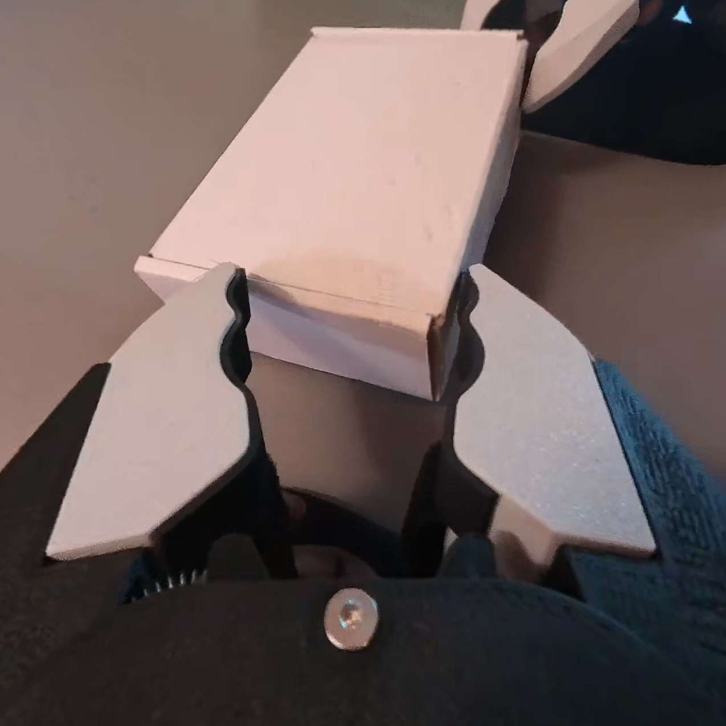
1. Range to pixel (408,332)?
roughly 0.130 m
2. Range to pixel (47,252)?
roughly 0.212 m
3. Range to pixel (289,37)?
roughly 0.290 m
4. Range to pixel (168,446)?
roughly 0.075 m
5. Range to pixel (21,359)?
roughly 0.191 m
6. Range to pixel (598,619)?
roughly 0.054 m
